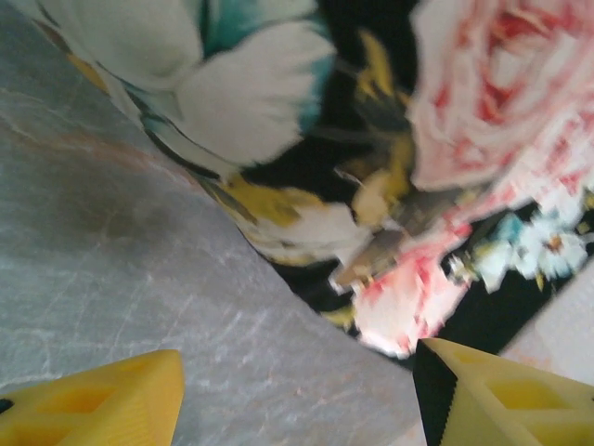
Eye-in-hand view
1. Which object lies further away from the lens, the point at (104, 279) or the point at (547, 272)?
The point at (547, 272)
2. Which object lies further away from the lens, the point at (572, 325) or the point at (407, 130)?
The point at (572, 325)
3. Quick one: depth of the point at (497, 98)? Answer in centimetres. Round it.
7 cm
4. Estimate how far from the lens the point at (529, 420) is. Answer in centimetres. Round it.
5 cm
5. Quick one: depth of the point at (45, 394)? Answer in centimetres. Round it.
7 cm
